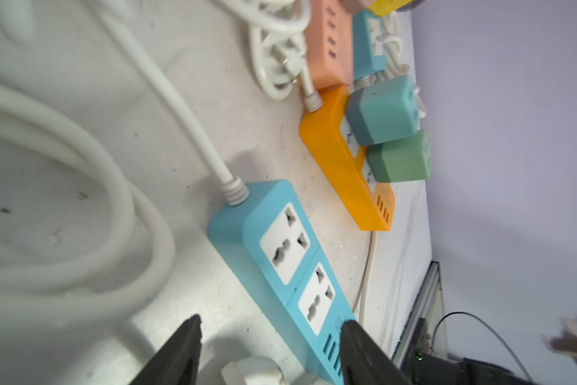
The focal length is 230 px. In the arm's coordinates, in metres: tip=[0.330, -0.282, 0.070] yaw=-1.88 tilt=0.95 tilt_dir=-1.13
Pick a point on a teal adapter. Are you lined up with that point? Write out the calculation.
Teal adapter: pixel (262, 236)
Going straight down, the gripper lands at: (207, 304)
Gap right in the image ≈ 0.014 m
Gap up in the image ≈ 0.037 m
Image right, in the arm's axes = (cos(yaw), sin(yaw)) = (cos(-1.88), sin(-1.88)) = (-0.304, -0.953)
Image up, in the arm's axes = (-sin(yaw), cos(yaw)) = (0.953, -0.304)
Move = gap right × image right + gap up × image up = 0.014 × (-0.304, -0.953) + 0.037 × (0.953, -0.304) = (0.031, -0.025) m
Goal = tip + move = (0.330, -0.282) + (0.031, -0.025) = (0.361, -0.307) m
Length of the move = √(0.031² + (-0.025)²) = 0.040 m
Lined up (within 0.02 m)? 0.040 ≥ 0.02, so no
